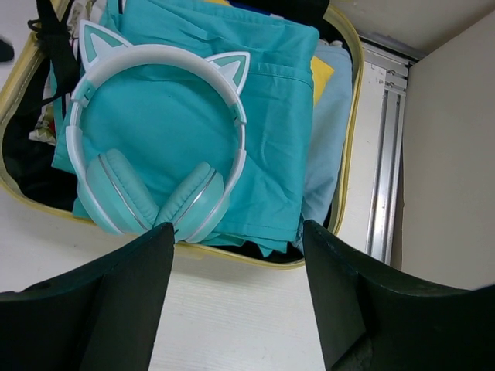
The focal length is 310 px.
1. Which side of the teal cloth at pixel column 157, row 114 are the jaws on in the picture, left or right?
right
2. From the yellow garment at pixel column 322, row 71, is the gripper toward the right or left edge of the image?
left
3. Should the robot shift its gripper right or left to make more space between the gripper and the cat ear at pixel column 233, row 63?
right
